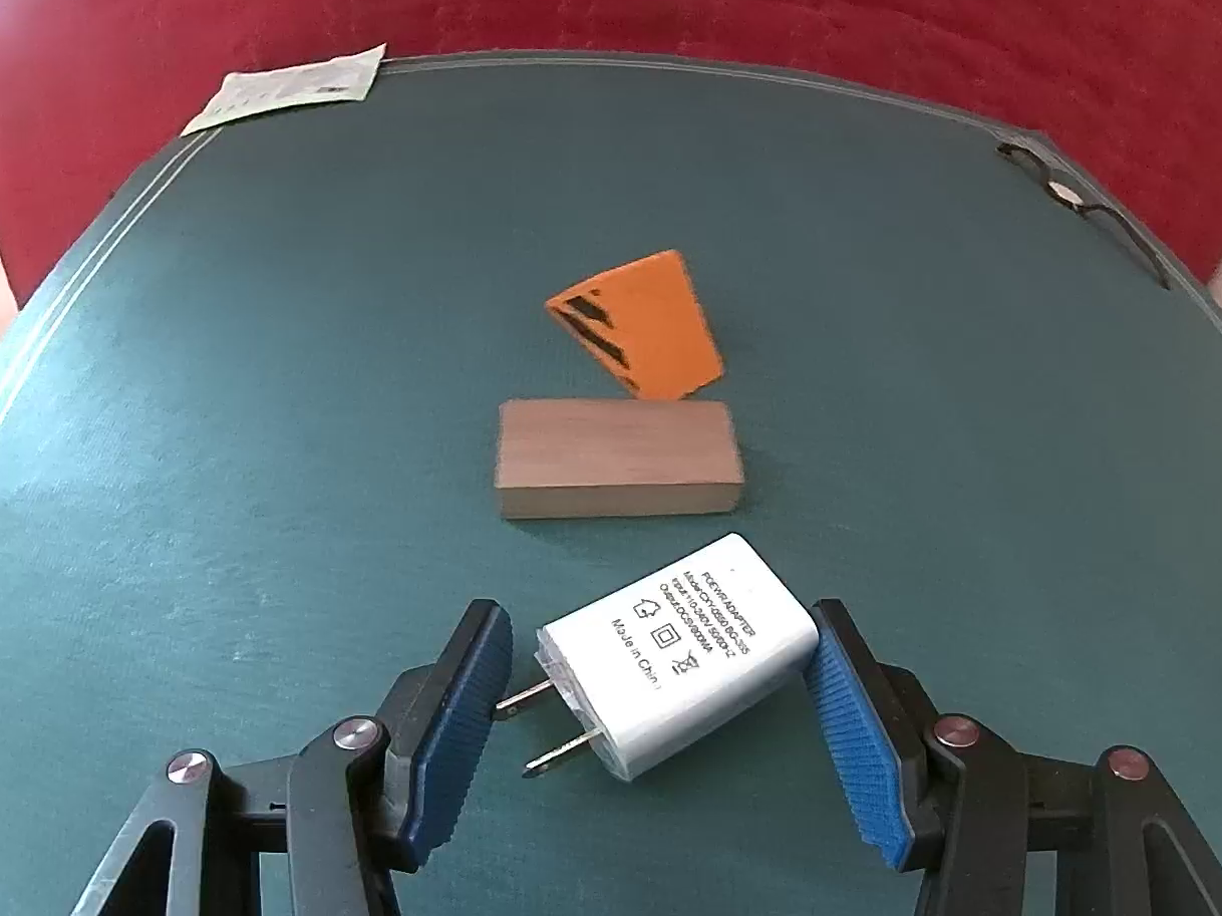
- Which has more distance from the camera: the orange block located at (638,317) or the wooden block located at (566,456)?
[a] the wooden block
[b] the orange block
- b
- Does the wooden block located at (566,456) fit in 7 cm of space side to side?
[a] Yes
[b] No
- a
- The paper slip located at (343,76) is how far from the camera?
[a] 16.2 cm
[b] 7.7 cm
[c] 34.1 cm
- c
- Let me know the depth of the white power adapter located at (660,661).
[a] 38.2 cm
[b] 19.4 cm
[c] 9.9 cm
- c
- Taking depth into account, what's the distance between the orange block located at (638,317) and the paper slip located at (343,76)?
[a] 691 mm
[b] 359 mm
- b
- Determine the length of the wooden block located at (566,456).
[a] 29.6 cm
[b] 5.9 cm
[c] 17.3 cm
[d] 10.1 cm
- b
